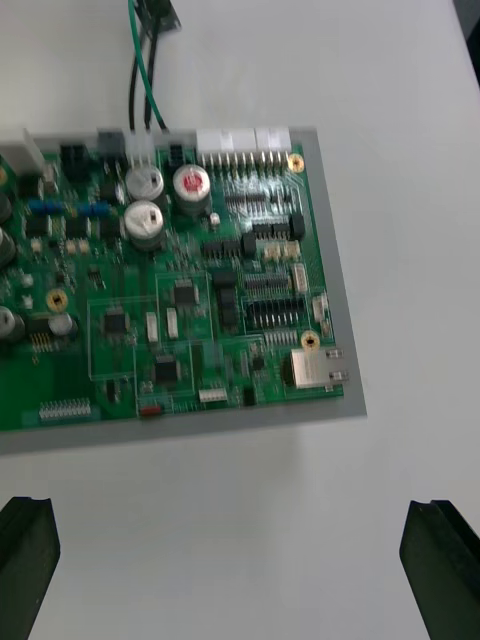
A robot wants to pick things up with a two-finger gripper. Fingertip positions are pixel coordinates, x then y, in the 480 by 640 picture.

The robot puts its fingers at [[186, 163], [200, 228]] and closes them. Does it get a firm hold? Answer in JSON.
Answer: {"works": true}

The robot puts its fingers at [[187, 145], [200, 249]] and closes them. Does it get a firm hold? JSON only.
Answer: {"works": true}

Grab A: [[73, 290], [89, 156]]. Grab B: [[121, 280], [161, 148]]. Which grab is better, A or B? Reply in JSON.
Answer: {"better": "B", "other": "misses"}

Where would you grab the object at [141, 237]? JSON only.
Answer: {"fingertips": [[111, 149], [186, 279]]}

